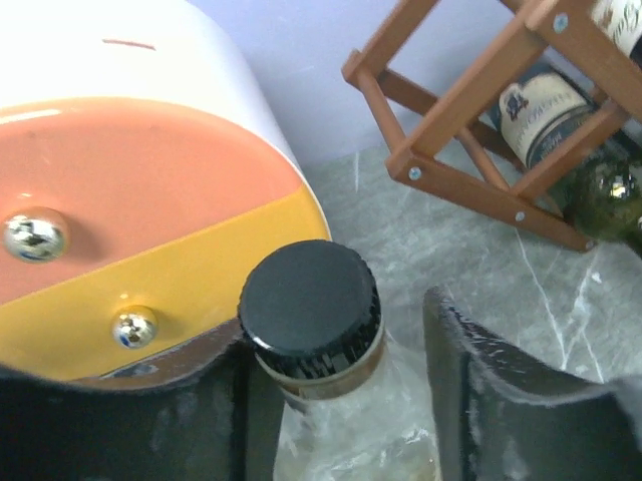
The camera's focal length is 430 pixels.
(1) Which would be closer to the fingertips, the black cap at (309, 316) or the dark bottle at (611, 195)?
Options: the black cap | the dark bottle
Solution: the black cap
(2) if the hand moves 6 cm straight ahead, does it still fall short of the rack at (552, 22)
Options: Yes | No
Solution: Yes
(3) Tell me whether the rack sits left of the fingers.
Options: Yes | No
Solution: No
